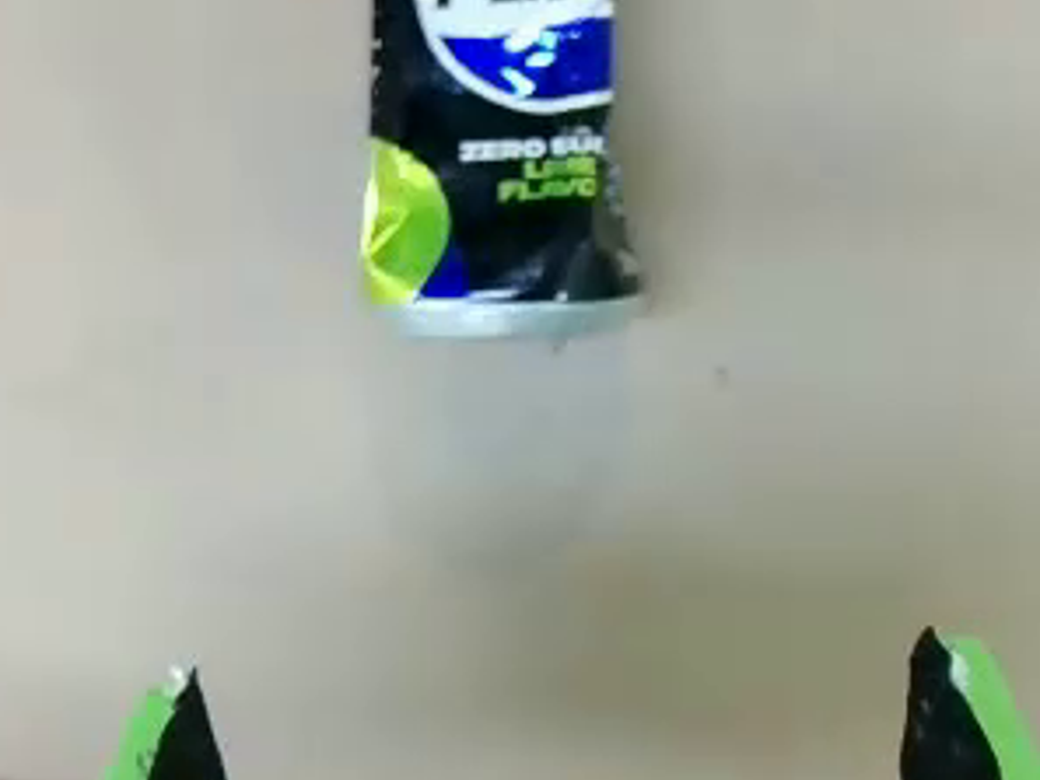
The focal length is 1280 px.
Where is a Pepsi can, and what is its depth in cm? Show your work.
Location: (505, 19)
Opposite edges: (371, 14), (613, 10)
Size in the image = √((613 − 371)² + (14 − 10)²) = 242 px
True size ≈ 4.2 cm
Depth = focal length × true size ÷ size in the image = 1280 × 4.2 ÷ 242 = 22.2 cm
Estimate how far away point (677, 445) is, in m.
0.256
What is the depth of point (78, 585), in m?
0.271
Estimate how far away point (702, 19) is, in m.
0.248
